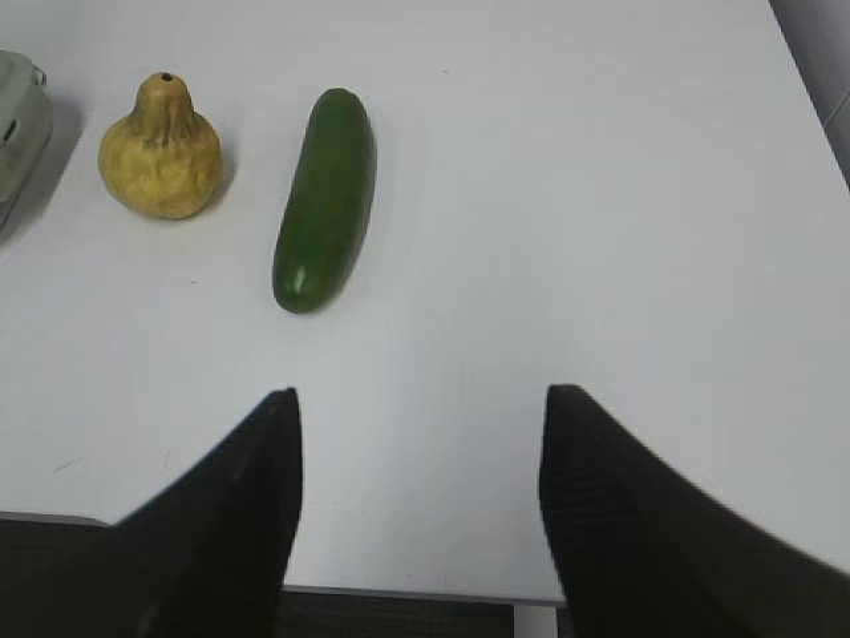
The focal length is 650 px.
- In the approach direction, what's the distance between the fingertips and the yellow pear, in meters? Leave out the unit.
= 0.292
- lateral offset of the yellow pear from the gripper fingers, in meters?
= left: 0.149
